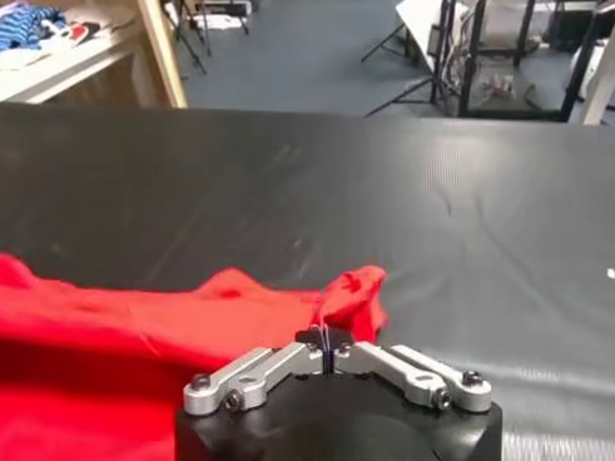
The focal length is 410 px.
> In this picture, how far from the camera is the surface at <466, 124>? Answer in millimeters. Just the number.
501
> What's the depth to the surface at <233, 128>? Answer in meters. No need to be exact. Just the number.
0.54
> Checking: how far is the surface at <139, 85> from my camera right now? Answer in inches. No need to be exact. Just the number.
47
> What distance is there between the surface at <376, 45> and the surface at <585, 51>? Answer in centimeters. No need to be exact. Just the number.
187
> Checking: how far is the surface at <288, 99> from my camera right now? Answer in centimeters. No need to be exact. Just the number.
268
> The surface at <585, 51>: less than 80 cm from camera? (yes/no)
No
